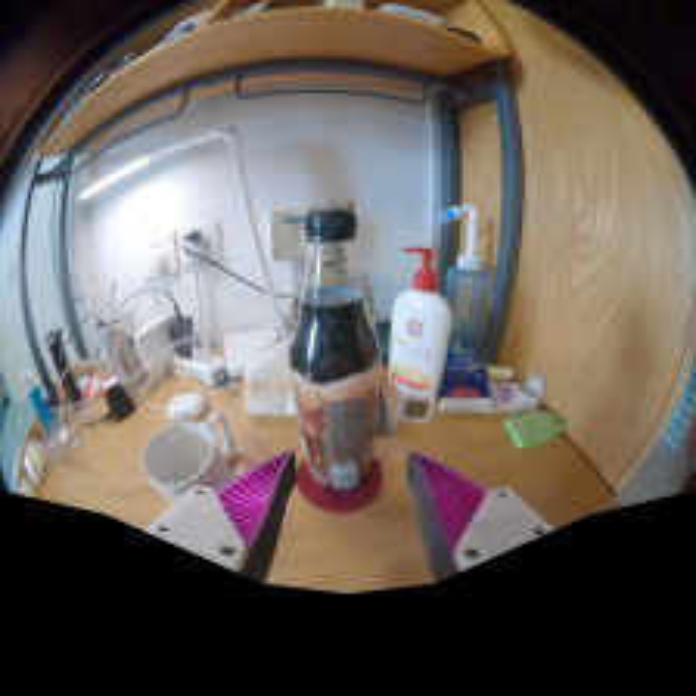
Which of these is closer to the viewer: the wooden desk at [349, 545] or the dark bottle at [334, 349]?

The dark bottle

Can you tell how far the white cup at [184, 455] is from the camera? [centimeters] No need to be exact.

Roughly 23 cm

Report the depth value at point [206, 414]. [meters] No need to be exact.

Roughly 0.33 m

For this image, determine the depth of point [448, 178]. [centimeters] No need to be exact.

Roughly 42 cm

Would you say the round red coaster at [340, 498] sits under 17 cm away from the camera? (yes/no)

No

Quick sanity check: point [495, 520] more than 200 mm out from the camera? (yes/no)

No

